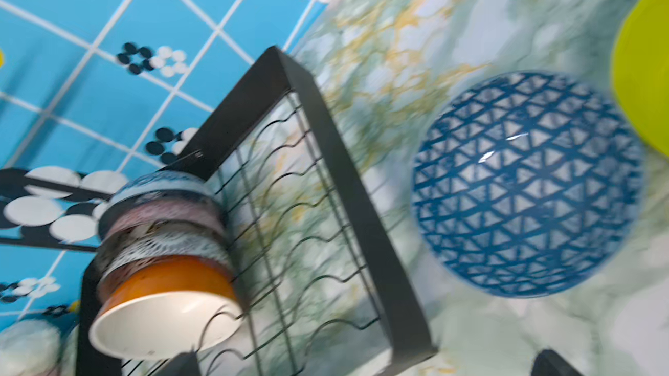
> Which way should the camera pan to push the blue-and-white patterned bowl near (529, 161) further from the centre of the view, left or right?
Left
> Which side edge, left or right, could the blue-and-white patterned bowl near (529, 161) reach only after the longer sideways trip?
Left
